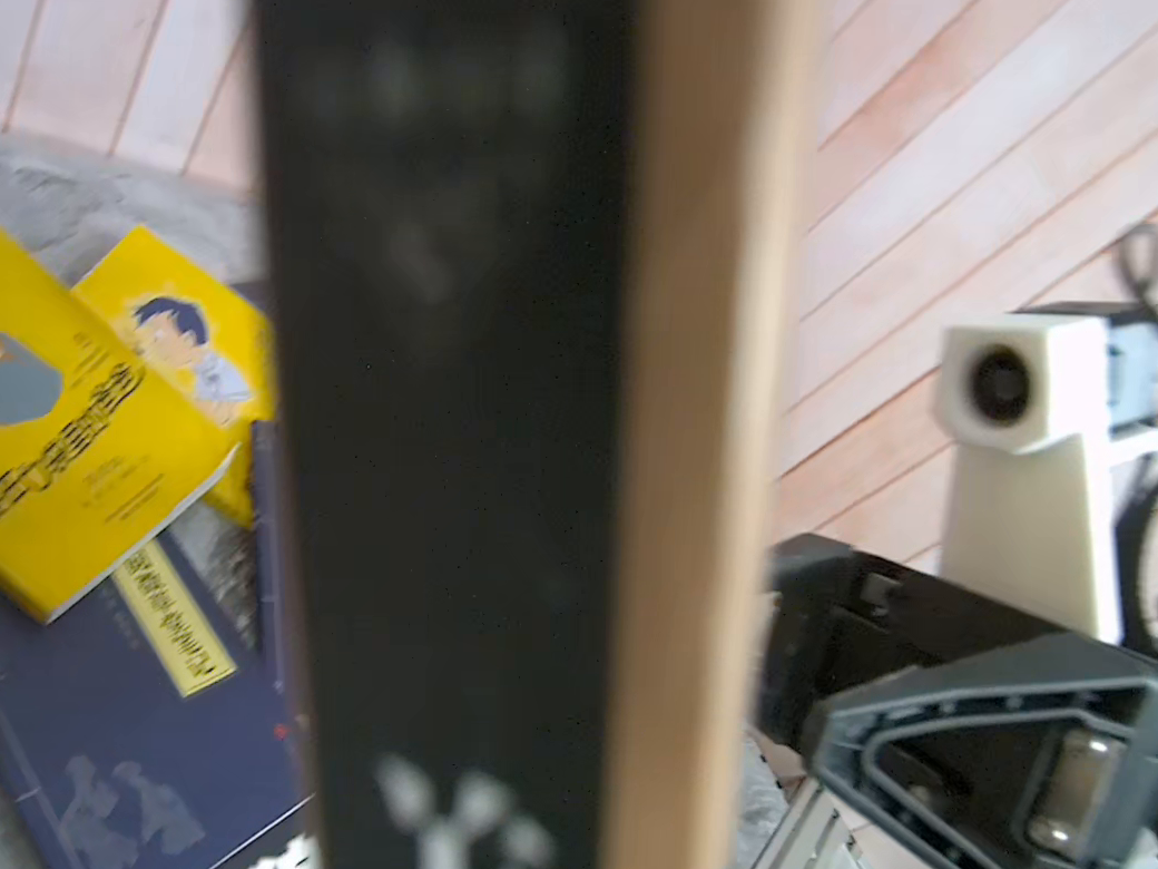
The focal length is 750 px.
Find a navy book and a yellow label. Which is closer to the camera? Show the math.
Navy book: at (120, 706), depth: about 36.7 cm
Yellow label: at (179, 632), depth: about 40.7 cm
Compare the depths: 36.7 < 40.7
Answer: navy book
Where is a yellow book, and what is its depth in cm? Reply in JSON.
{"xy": [82, 451], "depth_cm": 40.6}
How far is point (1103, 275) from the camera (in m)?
0.64
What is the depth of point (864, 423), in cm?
76.9
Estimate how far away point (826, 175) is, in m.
0.75
